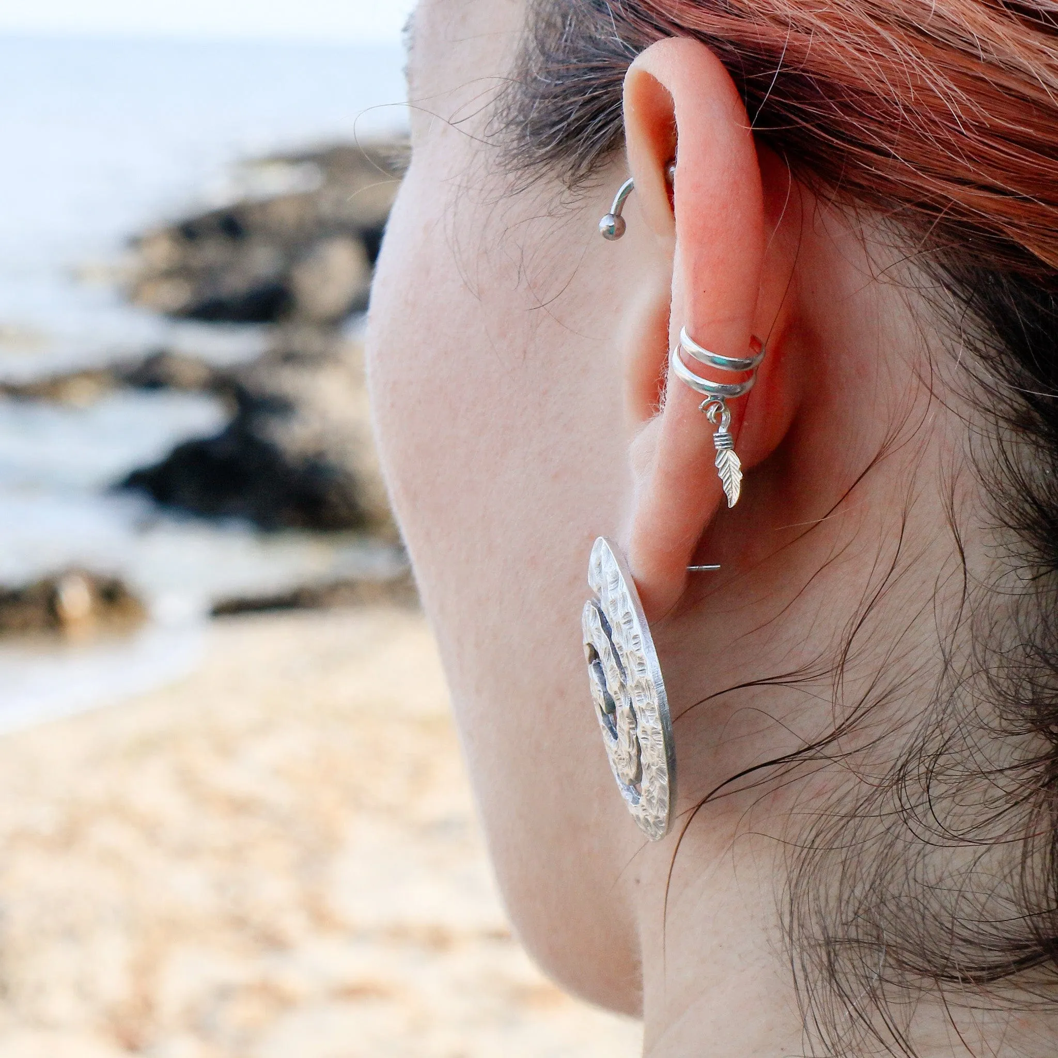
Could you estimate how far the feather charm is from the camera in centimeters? 21.3 cm
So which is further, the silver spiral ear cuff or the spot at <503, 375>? the spot at <503, 375>
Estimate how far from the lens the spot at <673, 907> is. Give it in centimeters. 24.7 cm
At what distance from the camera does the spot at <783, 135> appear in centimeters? 21.8 cm
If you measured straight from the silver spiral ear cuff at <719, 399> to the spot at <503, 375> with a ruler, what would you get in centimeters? 5.2 cm
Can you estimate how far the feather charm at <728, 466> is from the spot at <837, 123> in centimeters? 4.0 cm
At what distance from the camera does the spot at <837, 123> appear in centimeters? 21.2 cm
